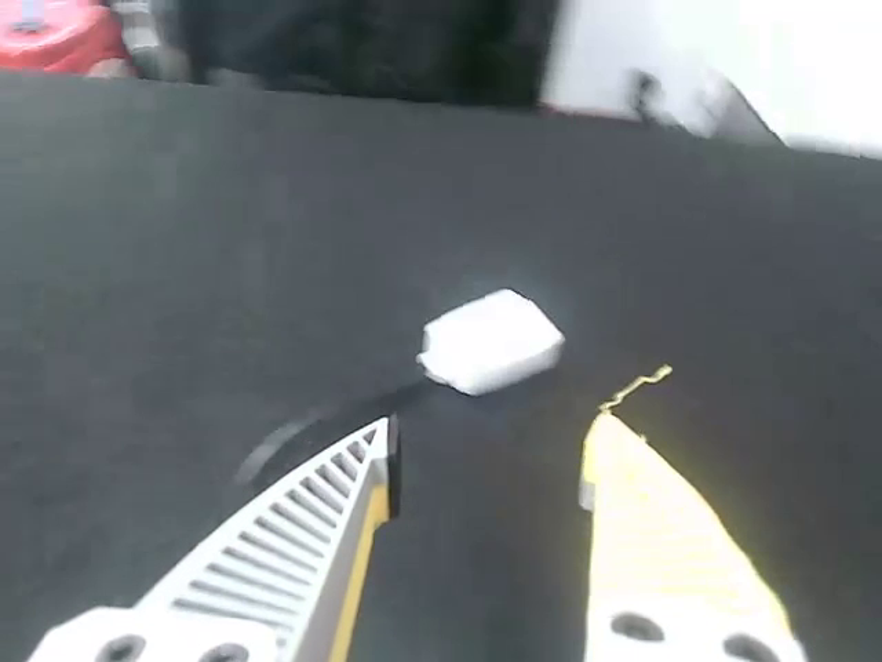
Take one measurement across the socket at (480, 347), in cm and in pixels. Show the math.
Actual span ≈ 6.2 cm
Edge pixels: (425, 372), (547, 318)
Span in the image = √((547 - 425)² + (372 - 318)²) = 133 px
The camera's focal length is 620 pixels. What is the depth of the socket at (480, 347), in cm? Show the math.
Depth = focal length × actual span / span in the image = 620 × 6.2 / 133 = 28.9 cm
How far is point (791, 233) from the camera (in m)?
0.393
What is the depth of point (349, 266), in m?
0.328
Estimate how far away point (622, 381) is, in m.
0.298
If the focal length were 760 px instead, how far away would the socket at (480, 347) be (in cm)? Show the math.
Depth = focal length × actual span / span in the image = 760 × 6.2 / 133 = 35.4 cm
